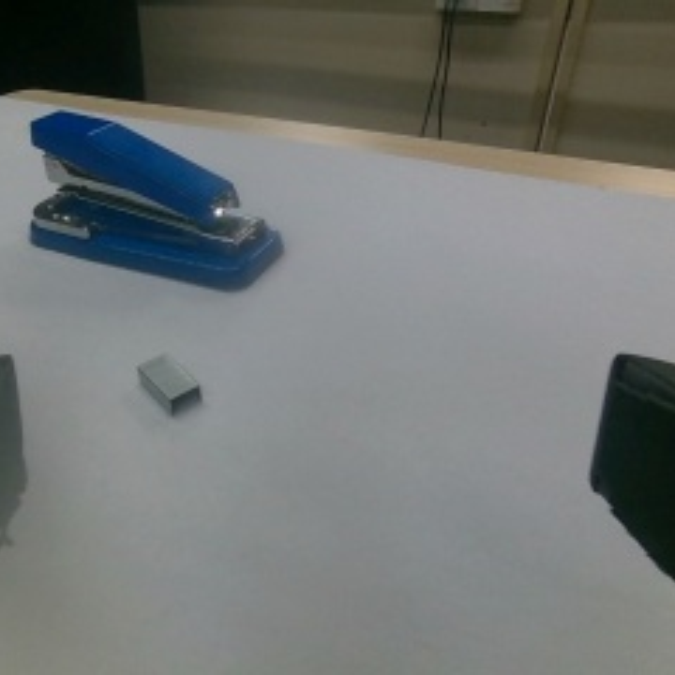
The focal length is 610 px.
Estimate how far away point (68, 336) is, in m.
0.26
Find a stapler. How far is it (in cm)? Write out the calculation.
Location: (139, 215)
Edge pixels: (139, 267), (165, 149)
Apparent size = √((165 - 139)² + (267 - 149)²) = 121 px
True size ≈ 5.7 cm
Distance = focal length · true size / apparent size = 610 · 5.7 / 121 = 28.7 cm
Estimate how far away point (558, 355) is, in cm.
22.8
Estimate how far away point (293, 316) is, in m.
0.26
